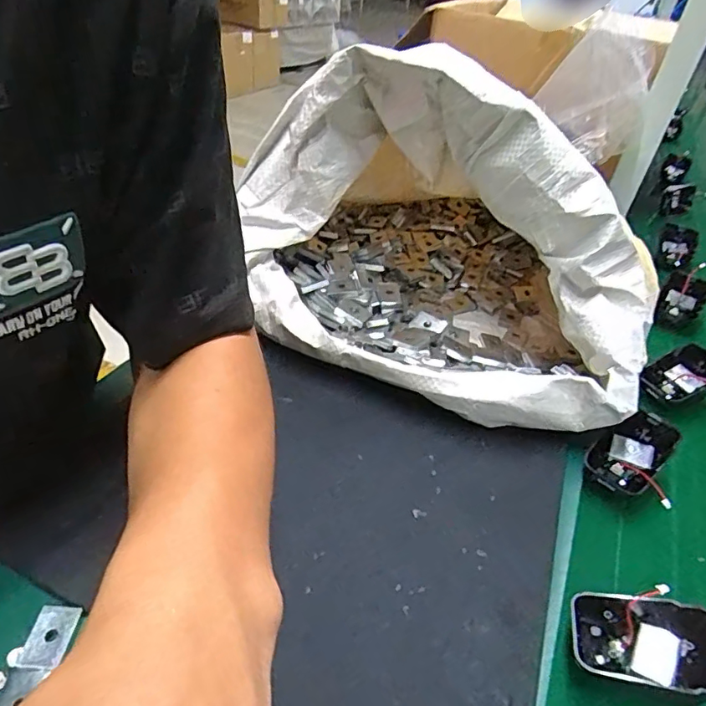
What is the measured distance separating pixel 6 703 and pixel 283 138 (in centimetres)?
40.7

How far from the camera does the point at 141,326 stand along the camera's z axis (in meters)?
0.269

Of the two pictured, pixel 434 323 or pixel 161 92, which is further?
pixel 434 323

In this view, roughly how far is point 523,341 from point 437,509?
0.714 feet

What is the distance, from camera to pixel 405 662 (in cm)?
26.3

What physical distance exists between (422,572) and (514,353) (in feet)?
0.754

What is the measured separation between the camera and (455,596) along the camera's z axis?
0.291 metres

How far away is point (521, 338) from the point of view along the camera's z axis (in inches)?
19.50

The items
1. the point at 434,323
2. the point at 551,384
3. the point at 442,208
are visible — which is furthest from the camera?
the point at 442,208

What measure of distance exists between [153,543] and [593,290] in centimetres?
34.9

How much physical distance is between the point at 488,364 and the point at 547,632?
211 mm

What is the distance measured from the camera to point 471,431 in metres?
0.399

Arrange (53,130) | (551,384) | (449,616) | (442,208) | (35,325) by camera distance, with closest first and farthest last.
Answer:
(53,130) < (35,325) < (449,616) < (551,384) < (442,208)

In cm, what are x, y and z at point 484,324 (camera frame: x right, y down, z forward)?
(12.6, -2.7, 50.2)

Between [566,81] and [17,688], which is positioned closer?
[17,688]

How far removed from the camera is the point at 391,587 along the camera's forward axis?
0.956ft

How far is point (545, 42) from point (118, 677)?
0.864 m

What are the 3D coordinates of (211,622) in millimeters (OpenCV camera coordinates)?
(-40, 76, 149)

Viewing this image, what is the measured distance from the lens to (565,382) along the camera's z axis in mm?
376

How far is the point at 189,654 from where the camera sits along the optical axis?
0.448ft

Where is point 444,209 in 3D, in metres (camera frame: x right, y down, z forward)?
(0.111, -0.174, 0.639)

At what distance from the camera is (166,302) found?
10.35 inches
